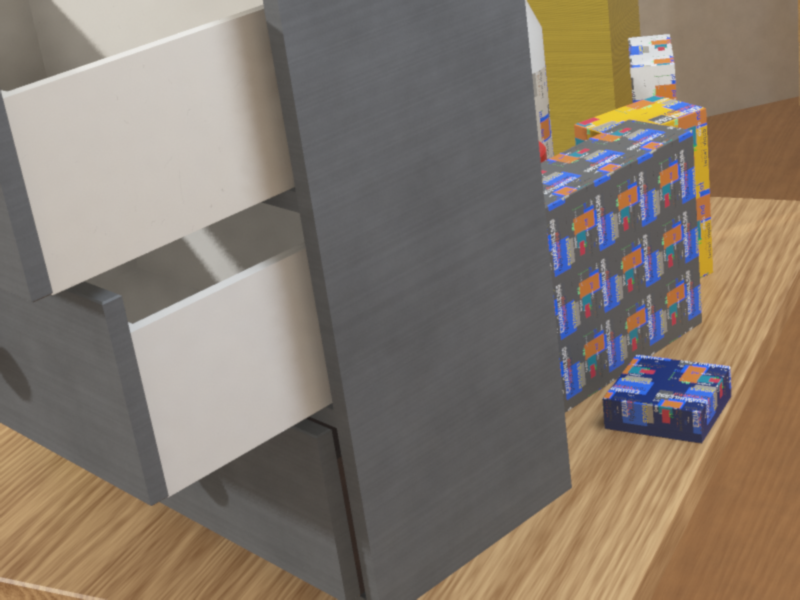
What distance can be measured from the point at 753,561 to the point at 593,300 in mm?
1270

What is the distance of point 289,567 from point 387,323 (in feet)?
0.643

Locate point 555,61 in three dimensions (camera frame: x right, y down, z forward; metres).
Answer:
(0.323, -0.496, 3.015)

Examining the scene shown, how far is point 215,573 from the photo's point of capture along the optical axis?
98.2cm

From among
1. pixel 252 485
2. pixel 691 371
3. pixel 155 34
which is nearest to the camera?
pixel 155 34

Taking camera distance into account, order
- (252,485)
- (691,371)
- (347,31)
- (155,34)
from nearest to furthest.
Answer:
(347,31) → (155,34) → (252,485) → (691,371)

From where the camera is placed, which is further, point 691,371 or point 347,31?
point 691,371

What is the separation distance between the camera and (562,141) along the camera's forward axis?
121.64 inches

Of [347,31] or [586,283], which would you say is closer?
[347,31]

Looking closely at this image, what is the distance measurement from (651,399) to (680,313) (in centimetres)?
15.2

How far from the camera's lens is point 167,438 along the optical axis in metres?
0.781

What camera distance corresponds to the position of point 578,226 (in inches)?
42.18

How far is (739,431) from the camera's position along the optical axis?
2584 mm

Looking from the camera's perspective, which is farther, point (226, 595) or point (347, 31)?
point (226, 595)

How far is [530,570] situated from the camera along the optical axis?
0.938 m

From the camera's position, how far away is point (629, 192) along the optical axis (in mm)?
1105

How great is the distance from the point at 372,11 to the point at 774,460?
187.1 centimetres

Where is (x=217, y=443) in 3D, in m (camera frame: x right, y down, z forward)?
(-0.101, 0.080, 0.807)

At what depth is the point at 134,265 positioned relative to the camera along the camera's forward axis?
108.3cm

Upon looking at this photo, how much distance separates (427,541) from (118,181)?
330 millimetres

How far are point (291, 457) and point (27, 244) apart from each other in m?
0.256

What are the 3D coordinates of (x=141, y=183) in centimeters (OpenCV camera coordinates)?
(-13.1, -5.9, 73.3)

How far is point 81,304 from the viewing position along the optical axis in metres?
0.747
